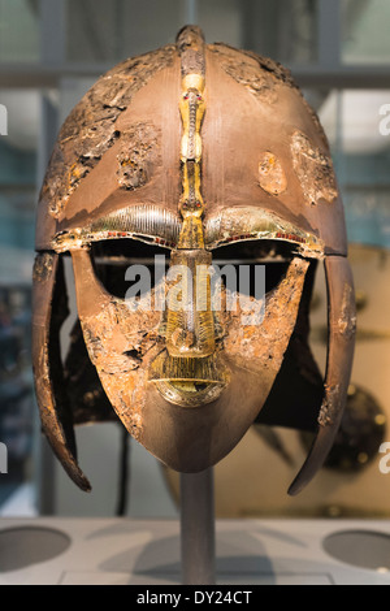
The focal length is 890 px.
**How wide must the gripper open to fit around the sutton hoo helmet at (198, 207) (centimeters)? No need to be exact. Leave out the unit.**
20

**What does the sutton hoo helmet at (198, 207) measure lengthwise (centimeters)? No need to be exact. Leave out the unit.**
29

**Report the longest visible dimension of the mouth piece at (189, 380). Answer in centimeters. No need to be exact. Leave out the unit.**
5

**Depth of the mouth piece at (189, 380) from the viewer (centimeters)? No need to be exact. Leave out the unit.**
55

